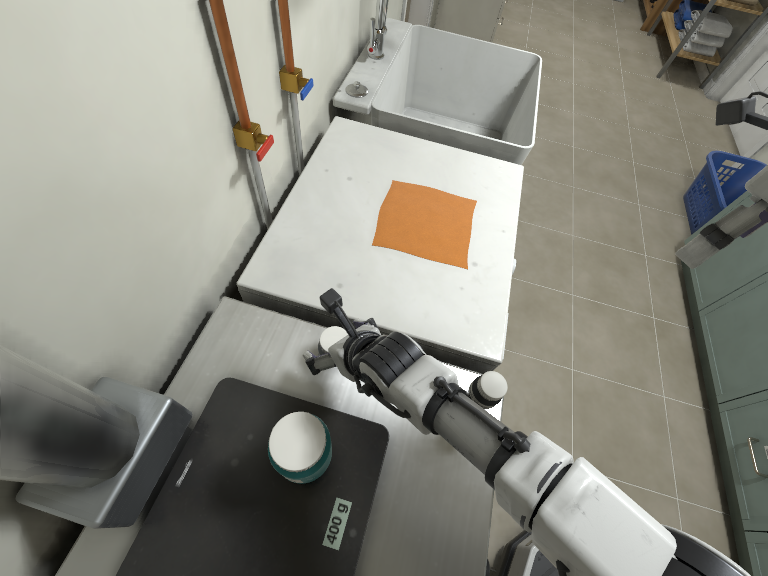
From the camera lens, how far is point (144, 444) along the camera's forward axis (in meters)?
0.483

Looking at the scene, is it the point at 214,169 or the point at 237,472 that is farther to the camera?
the point at 214,169

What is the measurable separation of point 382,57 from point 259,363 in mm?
1069

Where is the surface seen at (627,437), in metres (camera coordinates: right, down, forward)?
(0.993, 0.610, 1.525)

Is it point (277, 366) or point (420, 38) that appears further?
point (420, 38)

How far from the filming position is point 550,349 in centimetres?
169.9

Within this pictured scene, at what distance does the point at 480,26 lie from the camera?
2831 mm

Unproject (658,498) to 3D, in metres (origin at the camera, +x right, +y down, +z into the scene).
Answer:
(1.040, 0.797, 1.416)

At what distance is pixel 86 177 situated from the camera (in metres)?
0.418

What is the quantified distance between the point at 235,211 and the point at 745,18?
13.655 ft

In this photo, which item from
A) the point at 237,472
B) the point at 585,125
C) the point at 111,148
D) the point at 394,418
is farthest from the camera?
the point at 585,125

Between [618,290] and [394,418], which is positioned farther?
[618,290]

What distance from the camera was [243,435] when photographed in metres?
0.586

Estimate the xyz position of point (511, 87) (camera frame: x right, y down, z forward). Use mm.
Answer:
(496, -780, 1454)

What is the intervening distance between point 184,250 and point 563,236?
1973 mm

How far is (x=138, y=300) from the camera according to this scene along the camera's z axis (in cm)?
55.7

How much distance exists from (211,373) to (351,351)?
0.305 meters

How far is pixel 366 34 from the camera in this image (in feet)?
4.238

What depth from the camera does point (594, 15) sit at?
3.640 meters

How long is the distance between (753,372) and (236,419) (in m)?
1.837

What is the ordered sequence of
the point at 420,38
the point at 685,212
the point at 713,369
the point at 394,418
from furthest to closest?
the point at 685,212
the point at 713,369
the point at 420,38
the point at 394,418

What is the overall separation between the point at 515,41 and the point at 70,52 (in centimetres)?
369.0

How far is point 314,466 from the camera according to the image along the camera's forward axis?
0.487 metres
